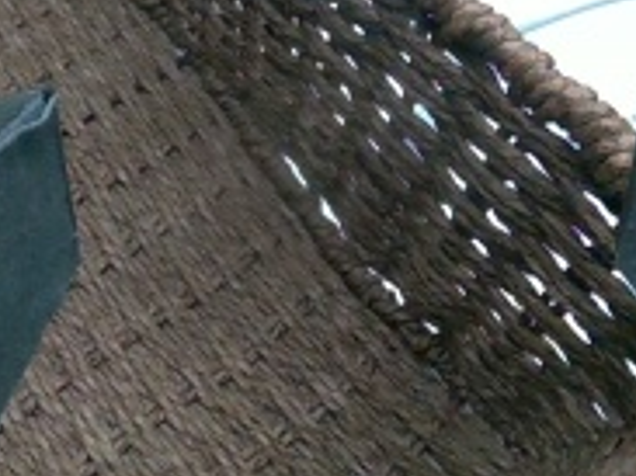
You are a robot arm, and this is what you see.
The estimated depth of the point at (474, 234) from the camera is 19 cm.
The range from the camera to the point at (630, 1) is 33 cm.
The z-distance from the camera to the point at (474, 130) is 17 cm.
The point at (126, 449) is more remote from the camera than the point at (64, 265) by 11 cm.
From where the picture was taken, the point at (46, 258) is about 10 cm away.
